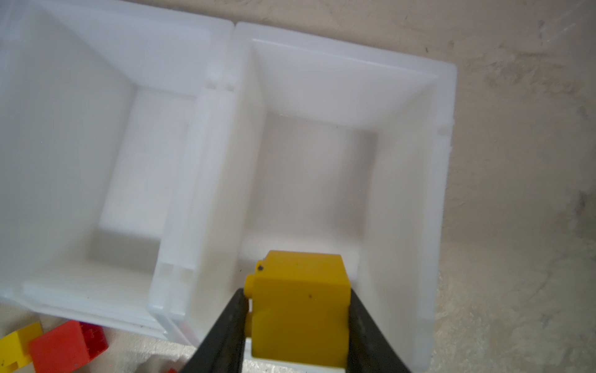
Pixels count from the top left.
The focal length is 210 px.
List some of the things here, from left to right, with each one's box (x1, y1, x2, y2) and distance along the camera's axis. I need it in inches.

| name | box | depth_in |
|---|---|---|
| white plastic bin | [0, 0, 233, 338] | 6.3 |
| red block | [29, 320, 108, 373] | 6.0 |
| white plastic bin | [149, 23, 456, 370] | 7.2 |

